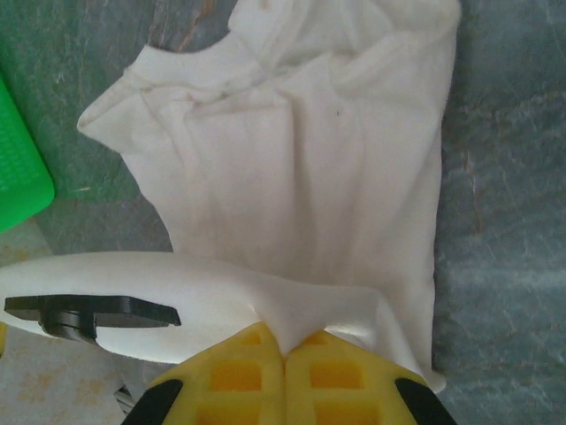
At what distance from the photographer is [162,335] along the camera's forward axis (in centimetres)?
12.7

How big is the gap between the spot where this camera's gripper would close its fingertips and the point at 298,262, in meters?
0.122

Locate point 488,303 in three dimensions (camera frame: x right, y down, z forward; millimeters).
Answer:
(104, 48, 176)

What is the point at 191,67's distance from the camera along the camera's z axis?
0.729ft

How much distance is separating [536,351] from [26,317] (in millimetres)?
248

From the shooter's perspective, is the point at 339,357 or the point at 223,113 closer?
the point at 339,357

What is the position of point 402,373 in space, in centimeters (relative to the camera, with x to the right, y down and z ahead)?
(2.2, 3.1, 6.5)

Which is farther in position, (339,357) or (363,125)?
(363,125)

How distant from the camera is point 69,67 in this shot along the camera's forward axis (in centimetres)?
31.3

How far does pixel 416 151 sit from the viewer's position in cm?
15.0

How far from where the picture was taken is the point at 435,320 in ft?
0.649

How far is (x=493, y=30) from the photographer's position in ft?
0.434

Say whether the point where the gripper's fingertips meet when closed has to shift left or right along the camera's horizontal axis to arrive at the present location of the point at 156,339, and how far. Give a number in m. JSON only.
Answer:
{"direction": "left", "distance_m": 0.050}

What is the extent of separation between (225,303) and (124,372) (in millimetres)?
609

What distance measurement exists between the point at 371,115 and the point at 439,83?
0.032 metres

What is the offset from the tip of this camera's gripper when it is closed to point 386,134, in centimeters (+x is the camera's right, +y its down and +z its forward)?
(4.5, -6.9, 6.2)

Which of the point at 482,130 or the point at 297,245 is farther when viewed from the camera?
the point at 297,245

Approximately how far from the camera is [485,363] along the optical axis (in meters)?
0.190

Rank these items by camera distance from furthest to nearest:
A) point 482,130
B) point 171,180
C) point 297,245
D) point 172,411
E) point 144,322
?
point 171,180
point 297,245
point 482,130
point 144,322
point 172,411

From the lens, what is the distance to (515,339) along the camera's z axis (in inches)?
6.90

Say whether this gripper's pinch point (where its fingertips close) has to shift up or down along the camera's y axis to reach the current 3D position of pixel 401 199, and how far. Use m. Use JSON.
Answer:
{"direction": "up", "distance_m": 0.040}

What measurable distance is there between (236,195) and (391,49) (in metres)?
0.128

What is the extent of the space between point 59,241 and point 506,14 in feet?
1.909

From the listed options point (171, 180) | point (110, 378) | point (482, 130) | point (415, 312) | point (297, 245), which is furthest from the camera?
point (110, 378)

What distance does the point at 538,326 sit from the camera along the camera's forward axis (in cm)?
16.6

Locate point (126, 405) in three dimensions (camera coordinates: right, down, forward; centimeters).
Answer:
(-31.7, 38.7, 67.6)

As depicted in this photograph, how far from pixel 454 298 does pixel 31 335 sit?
2.300 ft
